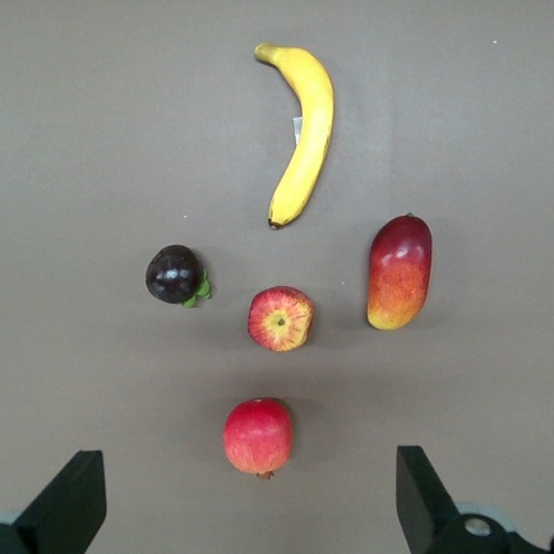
(1) How far should you strafe to line up with the banana?
Solution: 2.6cm to the right
(2) fingertips to the pomegranate, forward component along the gripper's axis only?
Solution: 33.5cm
(3) Along the gripper's pointing direction, would the banana lie beyond a 70cm advance? Yes or no?
Solution: no
